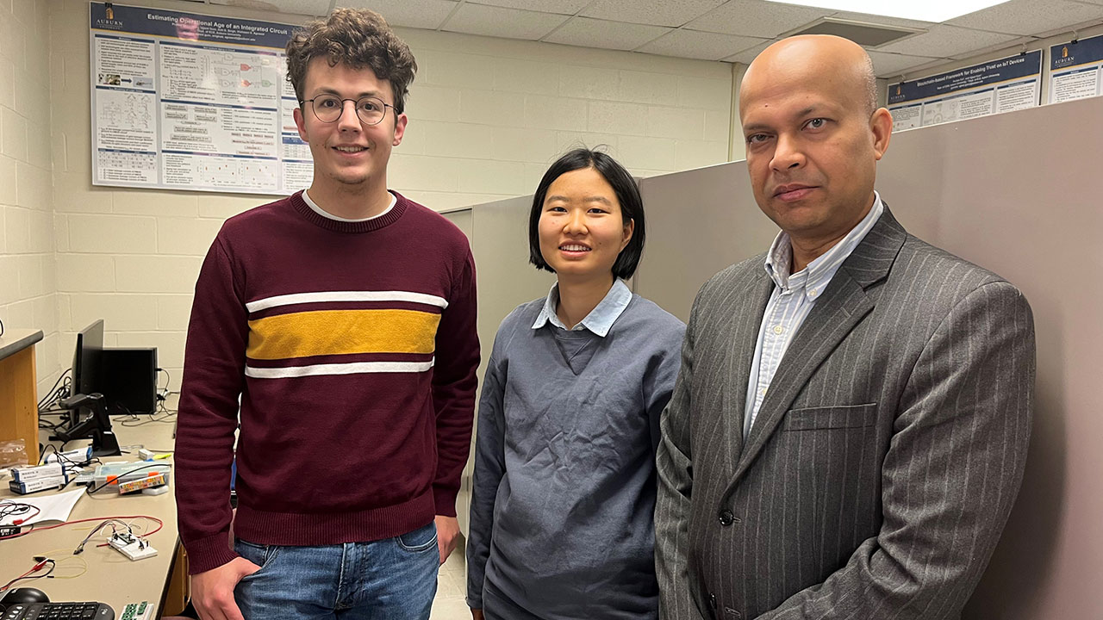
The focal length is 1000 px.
Tell me how far into the scene the bald man at (836, 385) sits, measured from the camera. Answer in m. 1.26m
Tell me how far into the scene the computer monitor at (89, 396) sits, measured from the camera. Answer in m. 2.62m
Tell me how far into the scene the maroon striped sweater at (324, 377) sits, measured from the camera. Answer in m. 1.55m
Tell me how far into the scene the monitor stand at (90, 424) sits, measured from the camera. Answer in m. 2.65m
Tell me how far into the scene the round eyeglasses sits, measured from the camera. Answer in m. 1.55m
